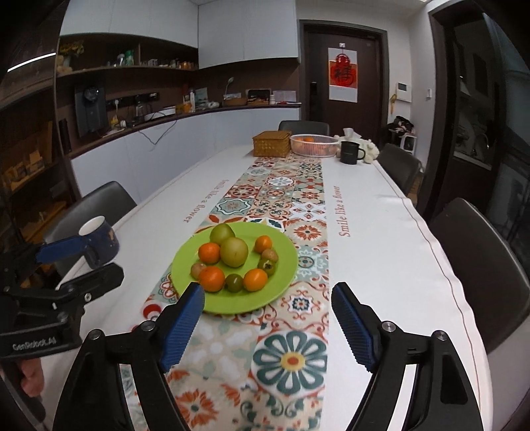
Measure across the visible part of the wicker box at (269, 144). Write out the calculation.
True span ≈ 17.3 cm
Edges: (253, 144), (290, 144)
Span in the image = 290 - 253 = 37 px
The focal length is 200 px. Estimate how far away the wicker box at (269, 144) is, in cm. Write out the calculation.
Distance from the camera = focal length * true span / span in the image = 200 * 17.3 / 37 = 93.5 cm
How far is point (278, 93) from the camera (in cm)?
180.7
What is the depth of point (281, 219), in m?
0.473
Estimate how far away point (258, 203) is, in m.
0.541
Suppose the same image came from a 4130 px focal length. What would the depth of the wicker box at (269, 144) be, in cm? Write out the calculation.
Distance from the camera = focal length * true span / span in the image = 4130 * 17.3 / 37 = 1931.1 cm
